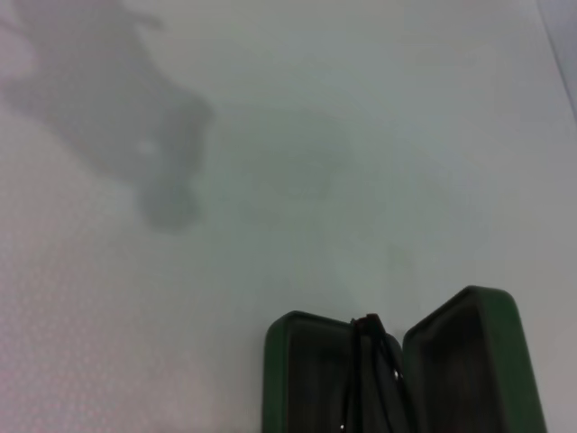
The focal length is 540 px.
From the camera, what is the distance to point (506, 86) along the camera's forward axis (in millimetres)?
393

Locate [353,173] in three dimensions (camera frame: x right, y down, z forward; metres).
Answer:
(0.029, -0.022, 0.268)

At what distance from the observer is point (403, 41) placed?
1.145ft

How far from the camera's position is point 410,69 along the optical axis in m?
0.339

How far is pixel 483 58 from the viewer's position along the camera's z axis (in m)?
0.396

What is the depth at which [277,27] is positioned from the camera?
0.939ft

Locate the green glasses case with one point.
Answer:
[469,362]

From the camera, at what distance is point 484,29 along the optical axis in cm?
41.4

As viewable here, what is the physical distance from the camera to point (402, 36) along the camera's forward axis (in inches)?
13.83

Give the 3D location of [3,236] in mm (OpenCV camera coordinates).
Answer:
(-92, 6, 174)

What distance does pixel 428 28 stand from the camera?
372mm

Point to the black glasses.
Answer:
(379, 377)
